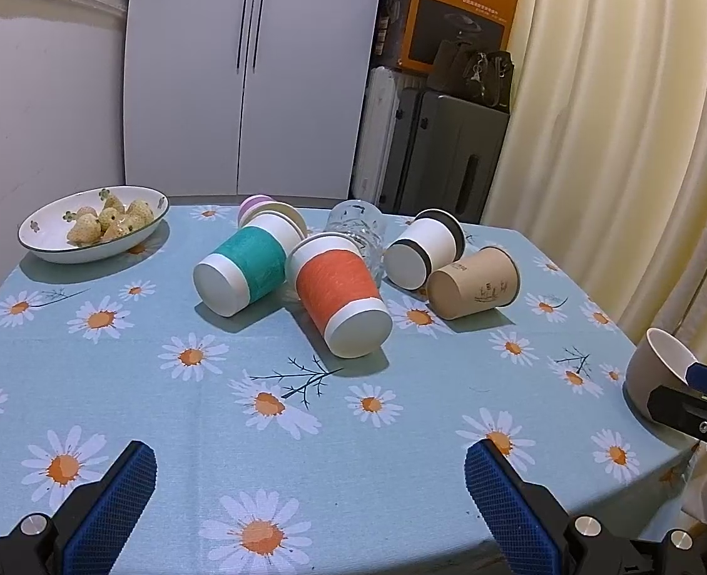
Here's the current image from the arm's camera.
Is the spot at (570, 127) more than 75 centimetres from where the picture was taken? (Y/N) Answer: Y
is the spot at (373, 522) more distant from the lens than the spot at (600, 178)
(Y/N) Answer: N
Distance between the spot at (10, 414) and the spot at (298, 262) please
I need it in centimetres. Answer: Roughly 26.6 centimetres in a straight line.
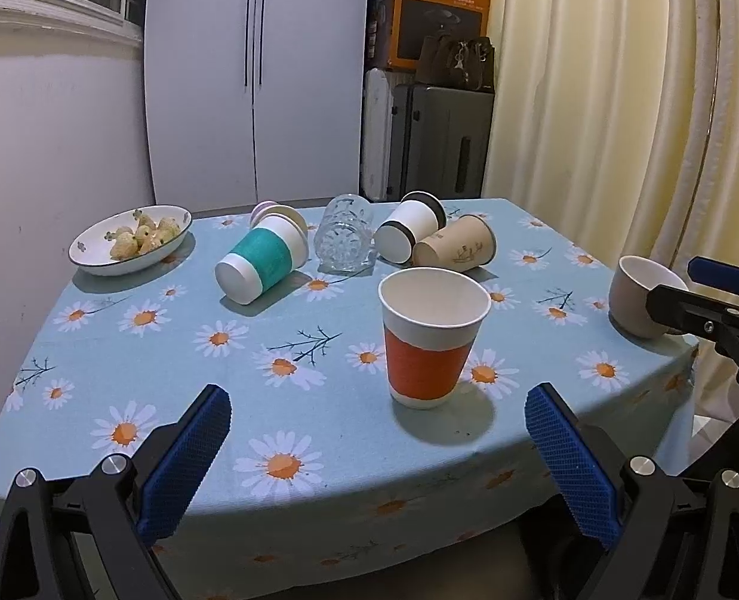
Is the spot at (513, 71) more than 200 centimetres from where the picture was taken? (Y/N) Answer: N
is the spot at (492, 179) more distant from the lens than the spot at (652, 127)
(Y/N) Answer: Y
Distance between the spot at (299, 336) and the spot at (573, 226) please
I need it in centimetres. Answer: Roughly 110.5 centimetres in a straight line.
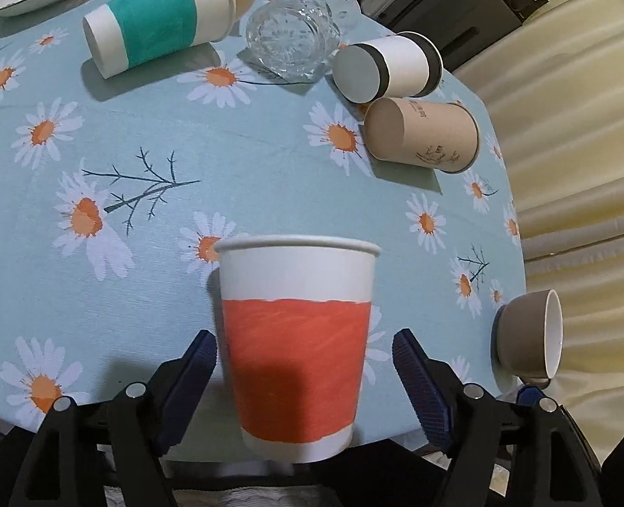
Is the spot at (89, 116) more than 7 centimetres from where the picture was taken? (Y/N) Answer: Y
is the spot at (320, 26) more distant from the lens than the spot at (272, 440)
(Y/N) Answer: Y
Distance between the spot at (320, 26) and the spot at (89, 116) please
I need it in centimetres. Answer: Roughly 16.8 centimetres in a straight line.
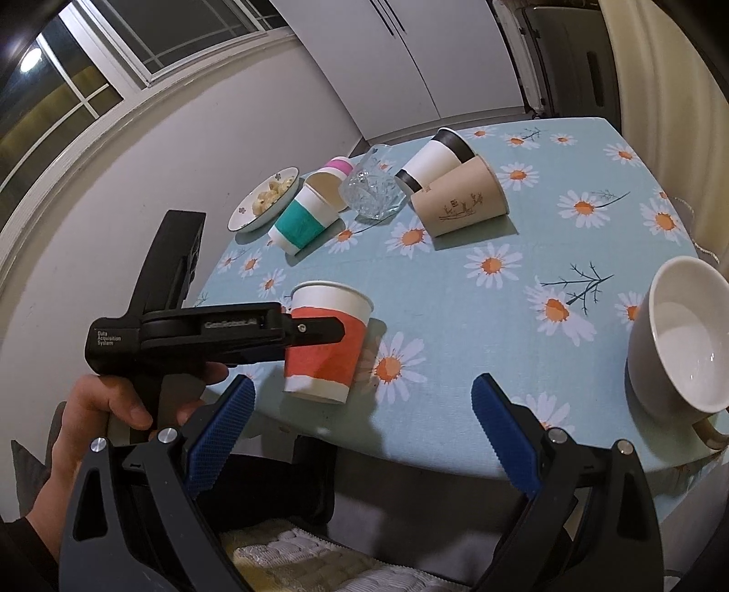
Is the spot at (367, 440) more than 10 centimetres from where the picture was taken? (Y/N) Answer: Y
is the spot at (496, 421) more distant from the lens than the spot at (255, 294)
(Y/N) Answer: N
Distance between the spot at (367, 440) and the spot at (221, 499) please
I need it in centimetres. Answer: Roughly 32.5 centimetres in a straight line.
